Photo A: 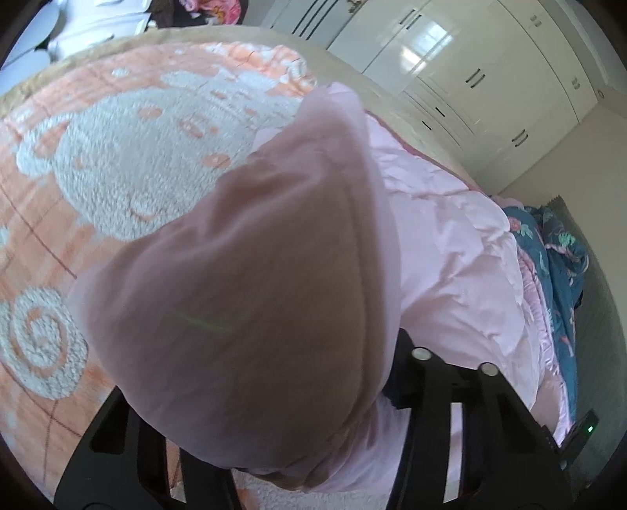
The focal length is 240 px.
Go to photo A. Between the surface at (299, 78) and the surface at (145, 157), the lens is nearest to the surface at (145, 157).
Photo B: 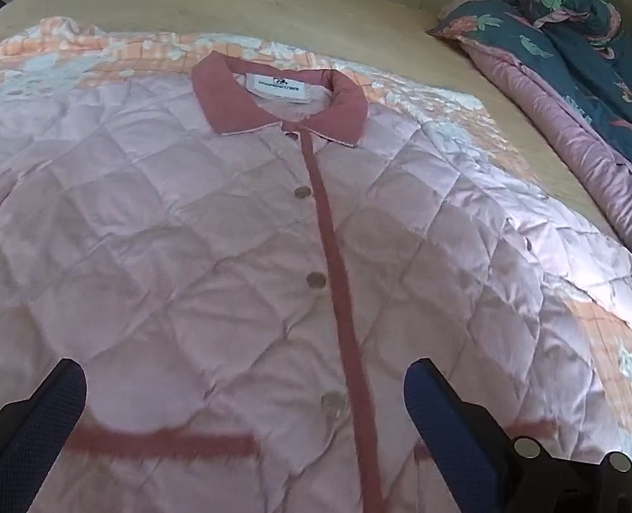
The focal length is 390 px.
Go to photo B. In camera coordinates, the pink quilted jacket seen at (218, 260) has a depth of 283 mm.
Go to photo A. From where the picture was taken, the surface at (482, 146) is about 1853 mm away.
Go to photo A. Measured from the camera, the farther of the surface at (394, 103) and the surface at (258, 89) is the surface at (394, 103).
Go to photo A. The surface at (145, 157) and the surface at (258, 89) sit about 222 mm from each other.
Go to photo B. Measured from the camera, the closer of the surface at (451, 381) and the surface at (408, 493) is the surface at (408, 493).
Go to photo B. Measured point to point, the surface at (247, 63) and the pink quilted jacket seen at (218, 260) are 355 mm apart.
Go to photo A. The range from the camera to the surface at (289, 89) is 335 mm.
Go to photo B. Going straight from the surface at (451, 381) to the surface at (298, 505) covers 142 mm.
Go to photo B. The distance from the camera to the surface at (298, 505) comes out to 182 mm.
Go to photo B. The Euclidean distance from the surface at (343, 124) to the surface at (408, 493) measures 386 mm.
